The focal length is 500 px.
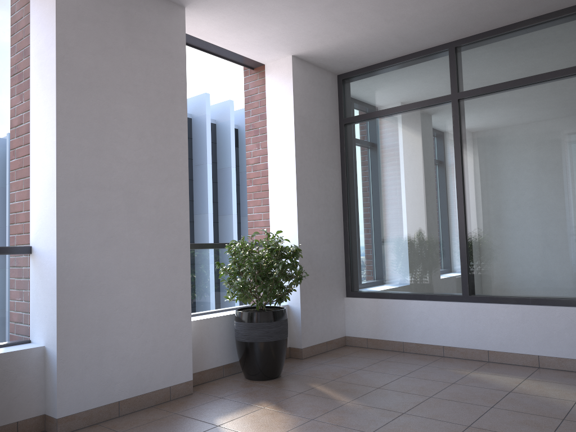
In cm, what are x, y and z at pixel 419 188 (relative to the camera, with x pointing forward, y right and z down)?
(482, 127, -26)

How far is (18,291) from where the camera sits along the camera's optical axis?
3084 mm

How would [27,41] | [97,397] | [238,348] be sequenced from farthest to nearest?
[238,348] > [27,41] > [97,397]

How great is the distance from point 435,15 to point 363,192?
1.84 m

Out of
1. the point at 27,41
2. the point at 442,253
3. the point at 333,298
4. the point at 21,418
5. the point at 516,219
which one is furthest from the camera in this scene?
the point at 333,298

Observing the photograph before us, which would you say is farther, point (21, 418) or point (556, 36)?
point (556, 36)

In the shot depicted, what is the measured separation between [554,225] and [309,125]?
2378 millimetres

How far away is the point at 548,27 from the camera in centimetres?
414

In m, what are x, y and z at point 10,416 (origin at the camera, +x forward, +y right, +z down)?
(2.82, -1.57, 1.13)

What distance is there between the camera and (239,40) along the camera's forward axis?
4.46 meters

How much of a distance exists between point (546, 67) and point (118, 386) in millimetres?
4088

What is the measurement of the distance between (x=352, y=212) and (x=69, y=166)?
3.04 m

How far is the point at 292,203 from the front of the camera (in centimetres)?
477

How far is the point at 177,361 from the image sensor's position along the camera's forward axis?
355 cm

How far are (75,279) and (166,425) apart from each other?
1.03 m

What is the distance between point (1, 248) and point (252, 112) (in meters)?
2.83

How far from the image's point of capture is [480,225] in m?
4.44

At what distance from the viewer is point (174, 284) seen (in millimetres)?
3570

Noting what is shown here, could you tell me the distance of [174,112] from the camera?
368cm

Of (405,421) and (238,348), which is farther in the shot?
(238,348)

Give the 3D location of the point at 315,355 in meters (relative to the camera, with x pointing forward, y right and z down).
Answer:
(4.81, 0.27, 1.34)

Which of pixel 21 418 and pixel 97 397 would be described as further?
pixel 97 397

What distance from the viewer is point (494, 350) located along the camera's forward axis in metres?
4.27
